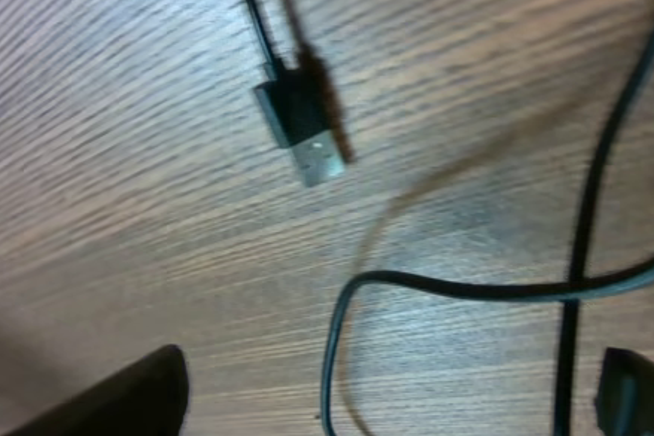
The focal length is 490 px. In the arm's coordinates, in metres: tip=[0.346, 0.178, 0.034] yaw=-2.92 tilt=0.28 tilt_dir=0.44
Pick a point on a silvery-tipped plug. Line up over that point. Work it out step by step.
Silvery-tipped plug: at (301, 128)
Where the gripper would land: (444, 246)
Gap right in the picture ~ -0.035 m
Gap up in the picture ~ 0.034 m
Picture right, in the arm's axes = (cos(yaw), sin(yaw)) = (cos(-2.92), sin(-2.92)) = (-0.976, -0.220)
Picture up, in the arm's axes = (-sin(yaw), cos(yaw)) = (0.220, -0.976)
Move = gap right * picture right + gap up * picture up = -0.035 * (-0.976, -0.220) + 0.034 * (0.220, -0.976) = (0.042, -0.025) m
New position = tip + move = (0.346, 0.178) + (0.042, -0.025) = (0.388, 0.153) m
Distance to move = sqrt(0.042**2 + (-0.025)**2) = 0.049 m
Already lined up (within 0.02 m)? 0.049 >= 0.02, so no
